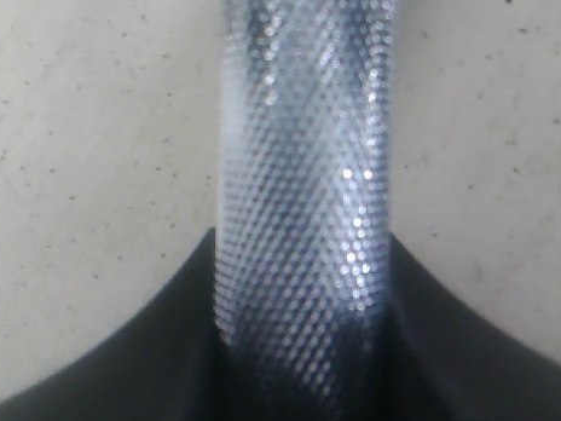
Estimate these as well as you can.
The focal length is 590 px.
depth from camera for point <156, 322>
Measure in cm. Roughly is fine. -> 9 centimetres
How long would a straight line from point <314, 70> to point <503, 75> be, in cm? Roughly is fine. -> 5 centimetres
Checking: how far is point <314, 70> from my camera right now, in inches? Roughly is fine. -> 3 inches
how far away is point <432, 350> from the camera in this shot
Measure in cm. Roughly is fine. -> 8 centimetres
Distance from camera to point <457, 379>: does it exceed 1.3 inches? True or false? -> True
